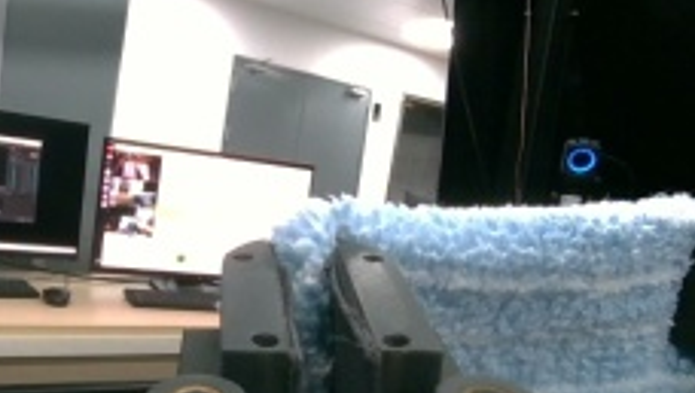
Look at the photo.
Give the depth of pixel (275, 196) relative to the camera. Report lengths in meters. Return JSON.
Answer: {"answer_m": 1.90}
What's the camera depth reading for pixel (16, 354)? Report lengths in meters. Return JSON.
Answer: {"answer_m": 1.16}
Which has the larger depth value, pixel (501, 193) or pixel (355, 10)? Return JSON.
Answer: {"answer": "pixel (355, 10)"}
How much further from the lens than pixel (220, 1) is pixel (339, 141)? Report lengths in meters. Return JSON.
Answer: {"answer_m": 0.91}
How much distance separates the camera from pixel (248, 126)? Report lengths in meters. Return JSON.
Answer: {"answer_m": 5.29}
